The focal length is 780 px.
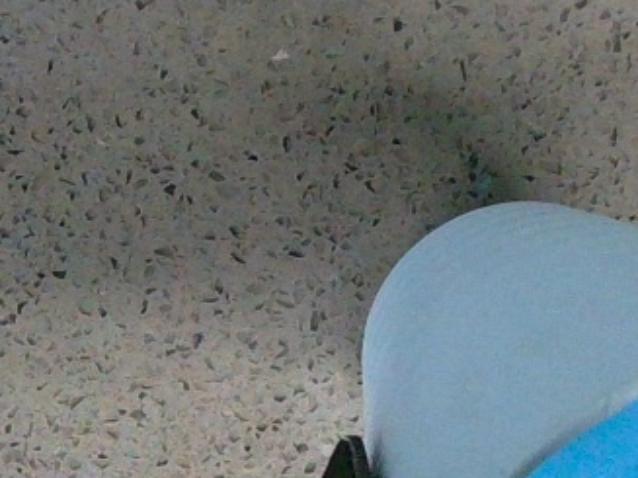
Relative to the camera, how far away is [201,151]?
6.53 inches

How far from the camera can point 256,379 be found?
16.7 centimetres

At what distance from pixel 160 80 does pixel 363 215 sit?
51 millimetres

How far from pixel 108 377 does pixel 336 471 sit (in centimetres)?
8.8

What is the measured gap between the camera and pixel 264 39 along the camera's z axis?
168 millimetres

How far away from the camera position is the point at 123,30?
0.164 m

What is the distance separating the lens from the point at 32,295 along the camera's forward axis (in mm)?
161

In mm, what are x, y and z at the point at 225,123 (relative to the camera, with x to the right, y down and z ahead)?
(-20, -24, 167)

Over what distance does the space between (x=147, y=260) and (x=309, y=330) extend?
3.8 cm

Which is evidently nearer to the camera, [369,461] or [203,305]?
[369,461]

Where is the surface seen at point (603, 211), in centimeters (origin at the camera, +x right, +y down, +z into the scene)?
(6.4, -0.6, 17.8)

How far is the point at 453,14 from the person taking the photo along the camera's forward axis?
173 mm

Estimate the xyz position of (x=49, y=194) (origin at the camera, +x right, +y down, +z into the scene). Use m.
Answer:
(-0.056, -0.009, 0.162)

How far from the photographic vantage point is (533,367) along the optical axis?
76mm

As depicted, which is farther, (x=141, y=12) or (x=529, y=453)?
(x=141, y=12)

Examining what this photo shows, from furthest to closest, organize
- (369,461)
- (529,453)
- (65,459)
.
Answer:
1. (65,459)
2. (369,461)
3. (529,453)

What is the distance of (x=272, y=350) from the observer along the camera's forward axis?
16.8 cm

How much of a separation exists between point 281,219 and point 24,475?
0.254ft

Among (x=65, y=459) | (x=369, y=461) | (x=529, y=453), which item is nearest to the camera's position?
(x=529, y=453)

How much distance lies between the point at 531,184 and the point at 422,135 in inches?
1.06

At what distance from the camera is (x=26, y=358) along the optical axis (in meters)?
0.161

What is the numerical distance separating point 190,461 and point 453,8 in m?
0.113

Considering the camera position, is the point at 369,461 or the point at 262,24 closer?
the point at 369,461
